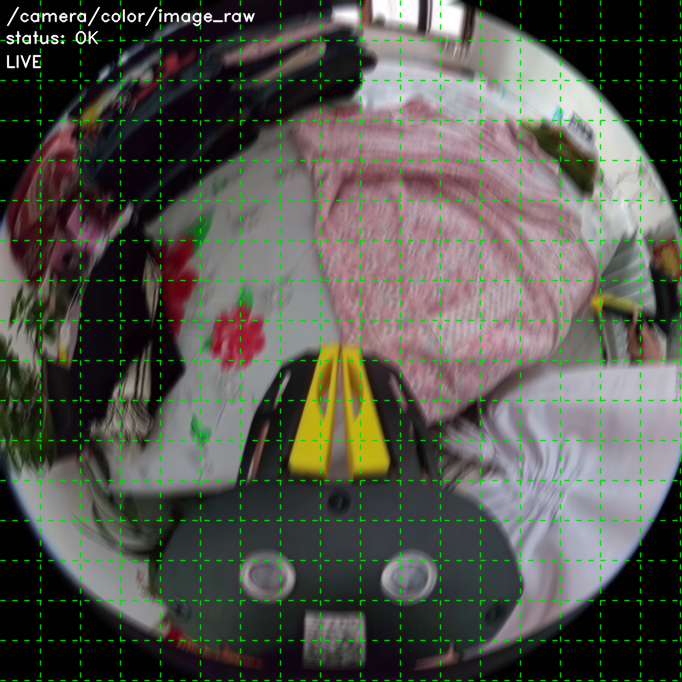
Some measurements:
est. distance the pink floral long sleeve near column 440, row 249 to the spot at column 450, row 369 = 15.6 cm.
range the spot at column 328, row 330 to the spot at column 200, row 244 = 27.9 cm.
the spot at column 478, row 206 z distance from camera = 21.7 cm.
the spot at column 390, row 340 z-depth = 21.8 cm.
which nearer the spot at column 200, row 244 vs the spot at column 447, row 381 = The spot at column 447, row 381.
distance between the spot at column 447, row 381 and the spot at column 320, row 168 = 36.1 cm.
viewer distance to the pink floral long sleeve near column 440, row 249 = 22.7 cm.
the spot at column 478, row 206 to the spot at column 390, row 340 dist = 25.8 cm.
